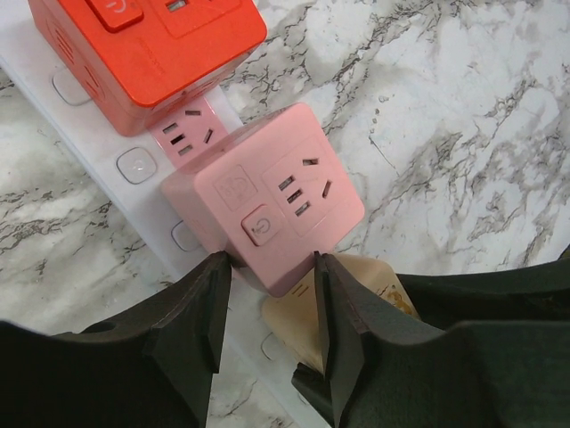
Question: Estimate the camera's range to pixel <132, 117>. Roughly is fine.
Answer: 141 mm

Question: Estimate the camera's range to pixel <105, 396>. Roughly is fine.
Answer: 55 mm

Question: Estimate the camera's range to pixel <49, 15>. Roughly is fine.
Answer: 130 mm

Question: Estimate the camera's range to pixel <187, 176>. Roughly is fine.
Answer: 134 mm

